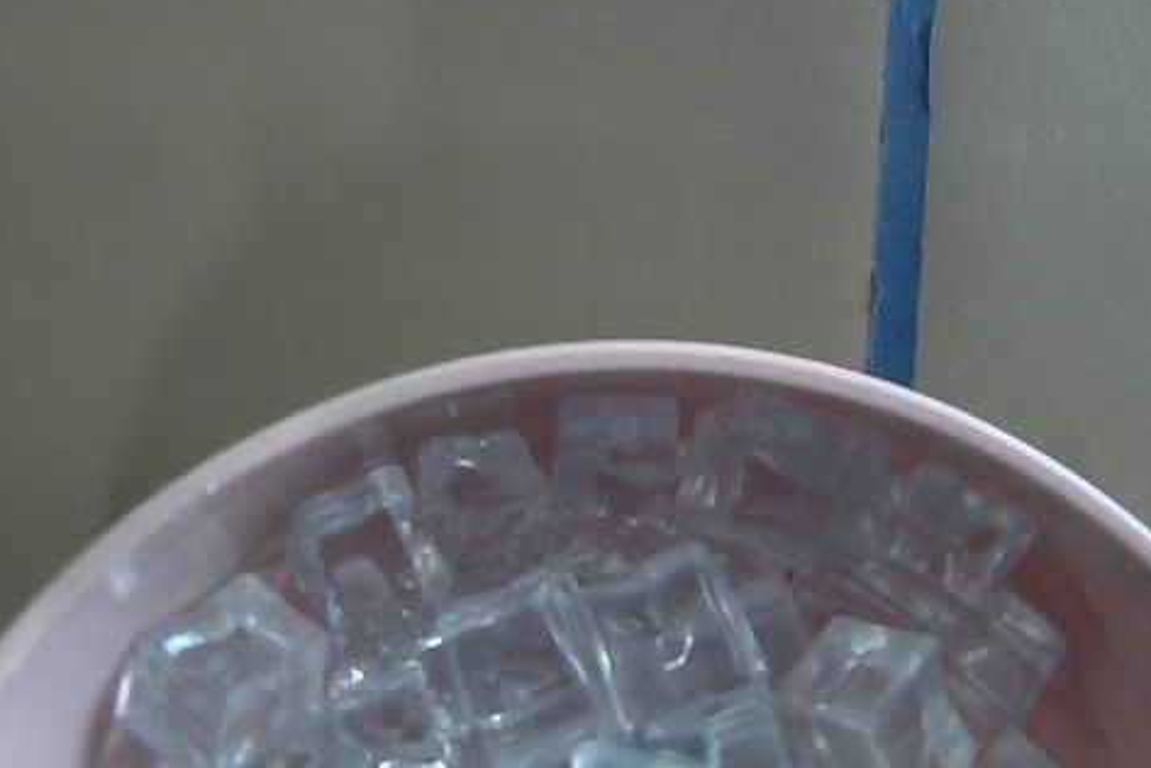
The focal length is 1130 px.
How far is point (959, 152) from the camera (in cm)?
24.2
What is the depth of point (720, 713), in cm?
17.4
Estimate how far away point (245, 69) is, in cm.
24.0
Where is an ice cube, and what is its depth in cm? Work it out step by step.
Location: (223, 686)
Opposite edges: (186, 613), (270, 758)
Size in the image = sqrt((270 - 186)^2 + (758 - 613)^2) = 168 px
True size: about 2.7 cm
Distance from the camera = focal length * true size / size in the image = 1130 * 2.7 / 168 = 18.2 cm
